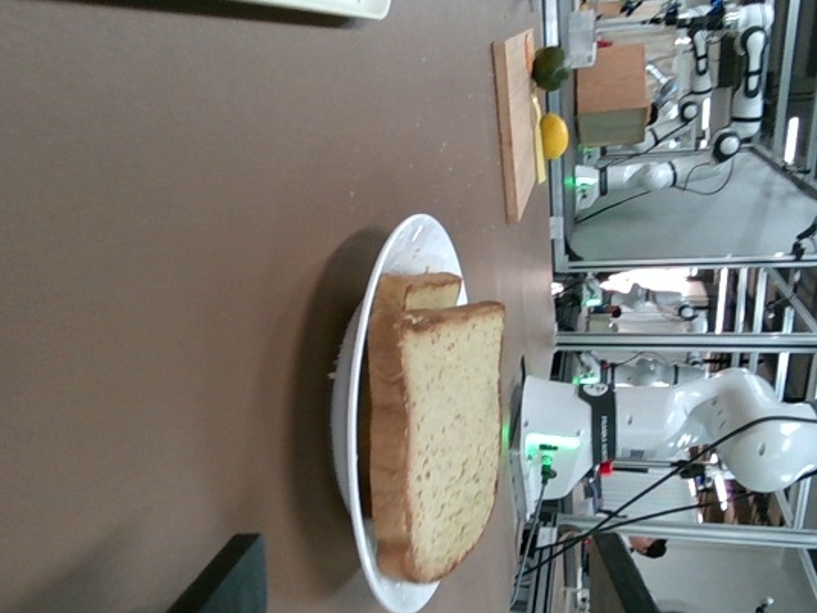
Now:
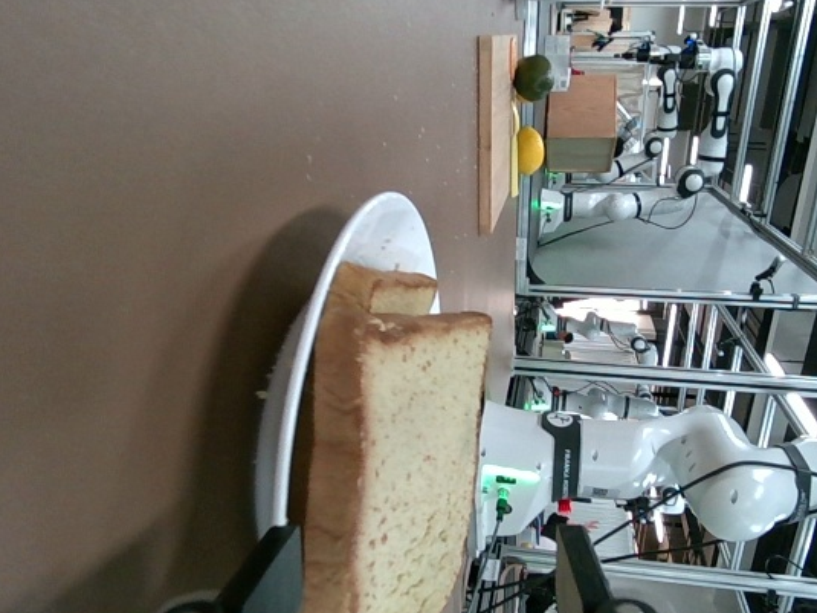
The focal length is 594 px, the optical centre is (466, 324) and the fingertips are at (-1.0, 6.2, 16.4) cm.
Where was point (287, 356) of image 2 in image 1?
[348, 347]
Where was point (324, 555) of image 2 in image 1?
[385, 486]
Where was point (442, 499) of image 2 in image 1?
[472, 448]
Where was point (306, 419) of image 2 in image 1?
[365, 390]
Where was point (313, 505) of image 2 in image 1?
[375, 450]
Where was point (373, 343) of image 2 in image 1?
[408, 332]
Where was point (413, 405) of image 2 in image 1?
[442, 377]
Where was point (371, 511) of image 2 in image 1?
[416, 454]
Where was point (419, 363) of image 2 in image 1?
[444, 344]
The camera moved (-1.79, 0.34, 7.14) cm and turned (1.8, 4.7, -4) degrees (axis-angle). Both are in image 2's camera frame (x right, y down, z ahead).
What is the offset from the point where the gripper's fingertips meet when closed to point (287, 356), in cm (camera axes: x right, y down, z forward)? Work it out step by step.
Same point in image 1: (348, 347)
Lens distortion: small
With the camera's turn undone = (348, 347) rotated by (-1.8, -4.7, 4) degrees = (294, 356)
Shift in x = 294 - 287 = 7 px, too small to triangulate
Depth by eye ≈ 19.5 cm
Right of the camera = (x - centre x) × depth / focal length = (287 - 466) × 19.5 / 594 = -5.9 cm
Down from the camera = (y - centre y) × depth / focal length = (356 - 324) × 19.5 / 594 = 1.1 cm
From the fingertips = (right, down, depth) - fingertips = (-5.9, 1.1, 19.5) - (-1.0, 6.2, 16.4) = (-4.9, -5.1, 3.1) cm
Is that point where the fingertips would close? no
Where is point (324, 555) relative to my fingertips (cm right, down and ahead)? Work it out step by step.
Same point in image 1: (385, 486)
Lens distortion: small
With the camera's turn undone = (385, 486) rotated by (-1.8, -4.7, 4) degrees = (322, 501)
Shift in y = 501 - 555 = -54 px
Pixels from centre = 501 - 324 = 177 px
Depth = (focal length × move down - pixels from centre × move ahead) / shift = (594 × 0.34 - 177 × 7.14) / (-54) = (201.96 - 1263.78) / (-54) = -1061.82 / (-54) = 19.7 cm
Right of the camera = (x - centre x) × depth / focal length = (324 - 466) × 19.7 / 594 = -4.7 cm
Down from the camera = (y - centre y) × depth / focal length = (555 - 324) × 19.7 / 594 = 7.7 cm
From the fingertips = (right, down, depth) - fingertips = (-4.7, 7.7, 19.7) - (-1.0, 6.2, 16.4) = (-3.7, 1.5, 3.3) cm
Is that point where the fingertips would close? no
